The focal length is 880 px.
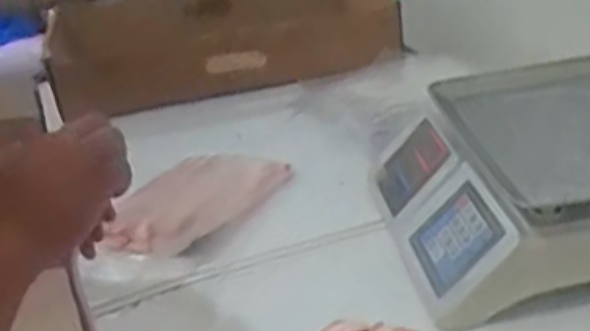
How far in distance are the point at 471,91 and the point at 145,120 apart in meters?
0.614

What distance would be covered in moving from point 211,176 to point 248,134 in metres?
0.315

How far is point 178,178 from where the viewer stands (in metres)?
1.169

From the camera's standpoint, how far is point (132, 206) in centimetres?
110.7

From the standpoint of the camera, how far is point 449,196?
91.5 centimetres

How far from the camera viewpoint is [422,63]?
1372 mm

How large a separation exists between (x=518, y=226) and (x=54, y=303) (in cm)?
42.2

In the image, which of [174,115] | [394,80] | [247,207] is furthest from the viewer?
[174,115]

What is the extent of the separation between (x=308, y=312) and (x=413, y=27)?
1138 millimetres

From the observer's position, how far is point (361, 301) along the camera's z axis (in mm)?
944

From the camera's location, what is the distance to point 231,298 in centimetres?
96.7

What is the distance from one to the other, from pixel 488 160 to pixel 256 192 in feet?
1.146

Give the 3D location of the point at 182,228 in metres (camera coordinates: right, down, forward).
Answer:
(-0.136, 0.076, 1.086)

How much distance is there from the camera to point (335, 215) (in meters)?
1.093

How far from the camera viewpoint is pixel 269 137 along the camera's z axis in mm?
1439

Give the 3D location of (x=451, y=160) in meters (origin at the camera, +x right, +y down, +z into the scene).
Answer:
(0.168, -0.005, 0.943)

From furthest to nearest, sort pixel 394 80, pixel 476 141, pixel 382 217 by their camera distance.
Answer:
1. pixel 394 80
2. pixel 382 217
3. pixel 476 141

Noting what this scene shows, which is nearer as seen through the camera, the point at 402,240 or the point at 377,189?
the point at 402,240

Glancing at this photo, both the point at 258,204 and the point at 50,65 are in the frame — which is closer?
the point at 258,204

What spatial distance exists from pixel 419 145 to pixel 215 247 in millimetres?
282

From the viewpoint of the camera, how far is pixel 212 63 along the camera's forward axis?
4.812 ft

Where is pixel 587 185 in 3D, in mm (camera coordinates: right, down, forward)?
(278, 20, 824)

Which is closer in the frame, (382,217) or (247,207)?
(382,217)
